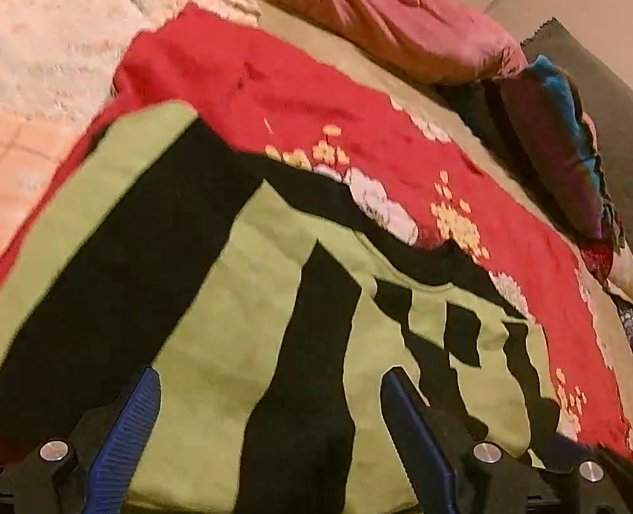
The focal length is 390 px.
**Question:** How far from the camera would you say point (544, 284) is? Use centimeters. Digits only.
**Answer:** 51.9

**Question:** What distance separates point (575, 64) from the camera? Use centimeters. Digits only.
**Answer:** 149.6

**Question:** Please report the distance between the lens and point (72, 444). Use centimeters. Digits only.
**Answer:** 6.6

